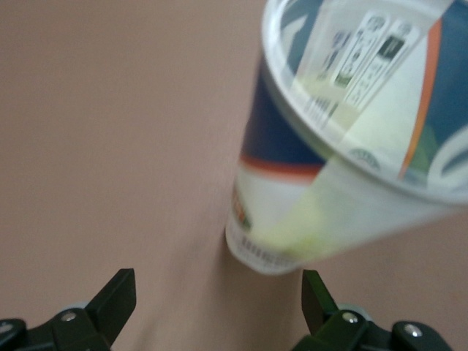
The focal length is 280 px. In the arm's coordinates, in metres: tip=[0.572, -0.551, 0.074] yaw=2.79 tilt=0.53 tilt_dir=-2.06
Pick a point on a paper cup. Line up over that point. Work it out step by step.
Paper cup: pixel (311, 220)
Where the gripper would land: (217, 292)
Gap right in the picture ≈ 0.038 m
Gap up in the picture ≈ 0.020 m
Picture right, in the arm's axes = (cos(yaw), sin(yaw)) = (cos(2.79), sin(2.79)) = (-0.939, 0.344)
Picture up, in the arm's axes = (-sin(yaw), cos(yaw)) = (-0.344, -0.939)
Move = gap right · picture right + gap up · picture up = 0.038 · (-0.939, 0.344) + 0.020 · (-0.344, -0.939) = (-0.043, -0.006) m
New position = tip + move = (0.572, -0.551) + (-0.043, -0.006) = (0.529, -0.557) m
Length of the move = √((-0.043)² + (-0.006)²) = 0.043 m
Lined up to begin with (within 0.02 m)? 0.043 ≥ 0.02, so no
